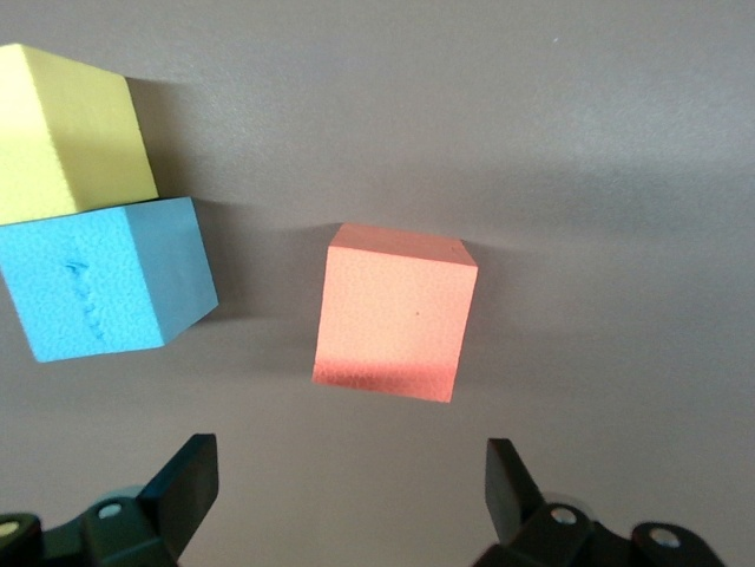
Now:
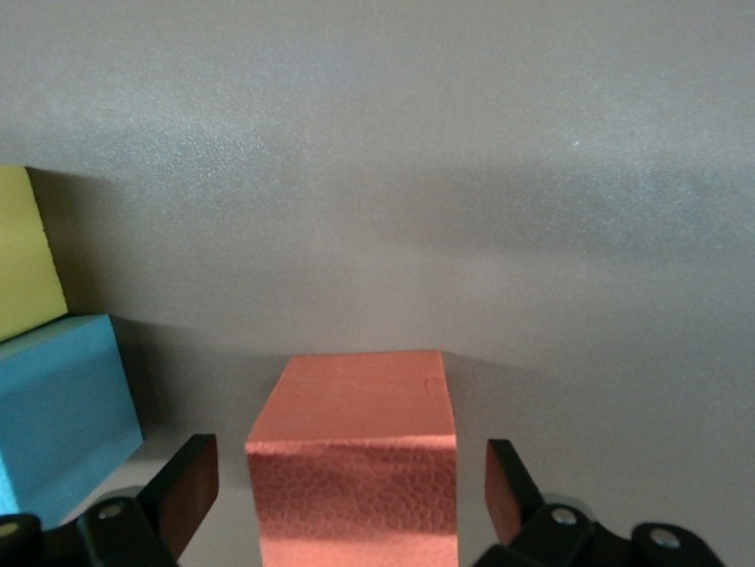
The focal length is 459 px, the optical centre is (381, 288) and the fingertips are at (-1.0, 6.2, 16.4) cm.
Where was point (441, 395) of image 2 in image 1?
[465, 254]
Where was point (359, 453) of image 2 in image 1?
[409, 268]
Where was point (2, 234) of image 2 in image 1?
[111, 126]
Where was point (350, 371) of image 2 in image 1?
[394, 234]
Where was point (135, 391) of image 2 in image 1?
[211, 262]
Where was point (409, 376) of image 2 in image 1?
[439, 244]
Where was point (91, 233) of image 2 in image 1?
[176, 130]
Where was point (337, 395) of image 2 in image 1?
[387, 241]
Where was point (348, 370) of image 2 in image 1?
[392, 234]
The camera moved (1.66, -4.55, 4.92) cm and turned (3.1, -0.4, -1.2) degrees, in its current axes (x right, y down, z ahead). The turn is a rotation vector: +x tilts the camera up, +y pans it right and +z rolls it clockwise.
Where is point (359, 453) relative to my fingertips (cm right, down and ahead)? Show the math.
In image 1: (409, 268)
Lens distortion: small
With the camera's turn undone = (409, 268) rotated by (-3.1, 0.4, 1.2) degrees = (412, 293)
Parallax in y = 293 - 453 = -160 px
Pixels from centre = 293 - 288 = 5 px
Depth = (focal length * move down - pixels from centre * move ahead) / parallax = (459 * (-4.55) - 5 * 4.92) / (-160) = (-2088.45 - 24.6) / (-160) = -2113.05 / (-160) = 13.2 cm
Right of the camera = (x - centre x) * depth / focal length = (359 - 381) * 13.2 / 459 = -0.6 cm
Down from the camera = (y - centre y) * depth / focal length = (453 - 288) * 13.2 / 459 = 4.7 cm
Offset = (right, down, depth) - fingertips = (-0.6, 4.7, 13.2) - (-1.0, 6.2, 16.4) = (0.4, -1.5, -3.2) cm
If I closed now, would that point be between the fingertips? maybe
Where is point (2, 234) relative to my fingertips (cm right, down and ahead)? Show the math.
In image 1: (111, 126)
Lens distortion: small
With the camera's turn undone = (111, 126) rotated by (-3.1, 0.4, 1.2) degrees = (123, 149)
Parallax in x = 123 - 2 = 121 px
Pixels from centre = 123 - 381 = -258 px
Depth = (focal length * move right - pixels from centre * move ahead) / parallax = (459 * 1.66 - (-258) * 4.92) / 121 = (761.94 - (-1269.36)) / 121 = 2031.3 / 121 = 16.8 cm
Right of the camera = (x - centre x) * depth / focal length = (2 - 381) * 16.8 / 459 = -13.9 cm
Down from the camera = (y - centre y) * depth / focal length = (234 - 288) * 16.8 / 459 = -2.0 cm
Offset = (right, down, depth) - fingertips = (-13.9, -2.0, 16.8) - (-1.0, 6.2, 16.4) = (-12.9, -8.2, 0.4) cm
If I closed now, would that point be between the fingertips? no
